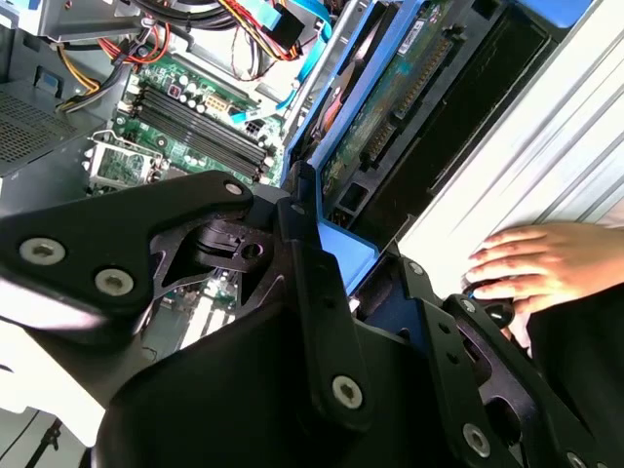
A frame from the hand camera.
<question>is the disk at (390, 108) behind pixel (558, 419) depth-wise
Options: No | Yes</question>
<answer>Yes</answer>
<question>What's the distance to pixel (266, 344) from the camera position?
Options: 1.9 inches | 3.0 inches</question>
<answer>3.0 inches</answer>
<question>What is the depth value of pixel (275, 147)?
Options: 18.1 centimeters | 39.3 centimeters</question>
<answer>39.3 centimeters</answer>
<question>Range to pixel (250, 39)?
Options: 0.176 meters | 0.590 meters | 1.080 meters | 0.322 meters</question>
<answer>0.322 meters</answer>
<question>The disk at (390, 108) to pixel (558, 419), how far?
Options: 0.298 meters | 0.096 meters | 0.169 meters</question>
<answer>0.096 meters</answer>
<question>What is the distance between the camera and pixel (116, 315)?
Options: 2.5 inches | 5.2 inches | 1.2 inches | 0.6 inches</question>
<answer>2.5 inches</answer>
